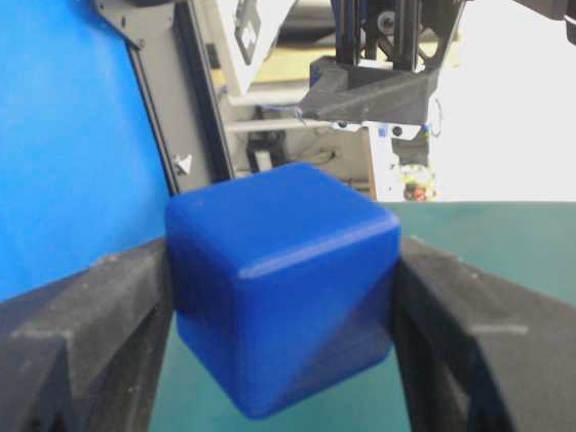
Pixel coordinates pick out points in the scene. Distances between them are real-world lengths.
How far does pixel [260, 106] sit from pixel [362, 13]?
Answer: 2.31 m
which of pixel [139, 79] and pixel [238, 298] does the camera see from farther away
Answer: Pixel [139, 79]
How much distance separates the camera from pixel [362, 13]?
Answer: 0.33 m
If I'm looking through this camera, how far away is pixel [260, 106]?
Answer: 2.61 m
